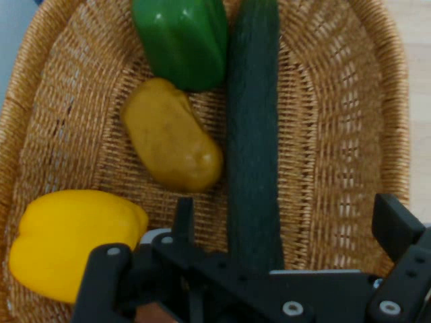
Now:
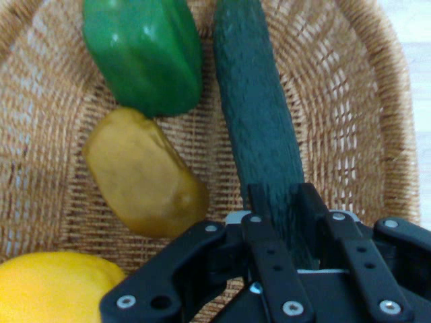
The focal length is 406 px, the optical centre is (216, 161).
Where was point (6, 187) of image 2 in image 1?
[50, 137]
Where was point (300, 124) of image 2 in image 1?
[311, 107]
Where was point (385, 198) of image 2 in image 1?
[381, 171]
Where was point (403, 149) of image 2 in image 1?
[398, 127]
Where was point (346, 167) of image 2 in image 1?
[350, 147]
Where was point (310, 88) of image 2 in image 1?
[323, 77]
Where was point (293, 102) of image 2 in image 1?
[306, 88]
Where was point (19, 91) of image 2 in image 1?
[69, 58]
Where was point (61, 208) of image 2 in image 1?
[95, 161]
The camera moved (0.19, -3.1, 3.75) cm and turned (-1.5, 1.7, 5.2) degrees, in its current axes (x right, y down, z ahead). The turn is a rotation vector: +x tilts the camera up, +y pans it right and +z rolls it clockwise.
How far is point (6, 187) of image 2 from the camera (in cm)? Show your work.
Same point in image 1: (50, 137)
Lens distortion: small
Without the rotation = (50, 137) rotated by (1.5, -1.7, -5.2) degrees = (34, 142)
Disparity in y = 142 - 187 = -45 px
Pixels from centre = 142 - 161 = -19 px
Depth = (focal length * move down - pixels from centre * move ahead) / disparity = (406 * (-3.1) - (-19) * 3.75) / (-45) = (-1258.6 - (-71.25)) / (-45) = -1187.35 / (-45) = 26.4 cm
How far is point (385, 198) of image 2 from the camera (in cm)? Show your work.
Same point in image 1: (381, 171)
Lens distortion: small
Without the rotation = (381, 171) rotated by (1.5, -1.7, -5.2) degrees = (367, 146)
Disparity in y = 146 - 198 = -52 px
Pixels from centre = 146 - 161 = -15 px
Depth = (focal length * move down - pixels from centre * move ahead) / disparity = (406 * (-3.1) - (-15) * 3.75) / (-52) = (-1258.6 - (-56.25)) / (-52) = -1202.35 / (-52) = 23.1 cm
